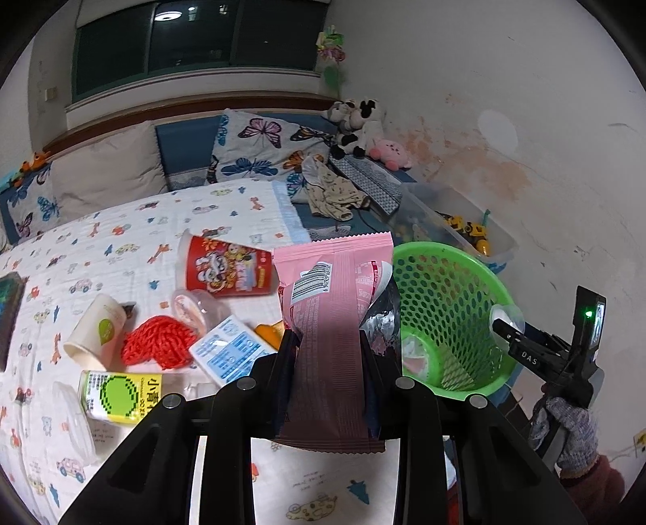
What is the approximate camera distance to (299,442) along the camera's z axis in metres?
0.083

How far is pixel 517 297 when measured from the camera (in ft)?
2.438

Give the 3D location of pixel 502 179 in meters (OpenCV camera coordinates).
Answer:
(0.678, -0.357, 0.703)

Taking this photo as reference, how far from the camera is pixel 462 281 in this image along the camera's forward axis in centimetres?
41.0

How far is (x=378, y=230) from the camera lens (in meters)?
1.025

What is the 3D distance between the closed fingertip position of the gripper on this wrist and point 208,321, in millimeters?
155

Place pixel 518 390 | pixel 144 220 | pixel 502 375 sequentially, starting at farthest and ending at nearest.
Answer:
pixel 518 390 > pixel 144 220 > pixel 502 375

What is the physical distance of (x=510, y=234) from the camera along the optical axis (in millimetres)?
727

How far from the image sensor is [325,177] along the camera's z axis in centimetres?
111.1

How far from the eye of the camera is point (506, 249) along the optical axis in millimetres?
725

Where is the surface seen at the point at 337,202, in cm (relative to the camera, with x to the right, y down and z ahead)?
(6.9, -32.1, 107.2)

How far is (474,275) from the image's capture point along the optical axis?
0.386 m

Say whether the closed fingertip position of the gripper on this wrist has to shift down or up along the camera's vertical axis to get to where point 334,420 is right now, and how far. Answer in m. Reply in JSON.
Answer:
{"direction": "down", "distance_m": 0.021}

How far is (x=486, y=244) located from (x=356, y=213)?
0.582 m

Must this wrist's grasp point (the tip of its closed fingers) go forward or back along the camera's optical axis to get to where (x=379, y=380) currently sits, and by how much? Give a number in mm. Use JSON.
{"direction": "back", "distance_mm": 52}

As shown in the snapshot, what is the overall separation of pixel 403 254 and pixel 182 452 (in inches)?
15.55

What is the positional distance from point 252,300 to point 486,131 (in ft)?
3.314

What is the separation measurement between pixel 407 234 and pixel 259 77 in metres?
1.614

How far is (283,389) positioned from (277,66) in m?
2.189

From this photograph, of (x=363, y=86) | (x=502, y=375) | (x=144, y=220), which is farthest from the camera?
(x=363, y=86)

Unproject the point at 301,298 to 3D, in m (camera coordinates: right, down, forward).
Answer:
(-0.011, 0.012, 0.127)

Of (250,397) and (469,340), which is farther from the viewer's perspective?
(469,340)

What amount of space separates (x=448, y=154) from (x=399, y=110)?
39.6cm

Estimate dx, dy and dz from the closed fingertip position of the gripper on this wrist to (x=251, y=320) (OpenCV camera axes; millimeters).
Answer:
(-86, 22, 164)

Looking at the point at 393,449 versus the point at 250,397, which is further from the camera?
the point at 393,449

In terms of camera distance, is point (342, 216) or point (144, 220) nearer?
point (144, 220)

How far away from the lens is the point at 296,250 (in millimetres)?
150
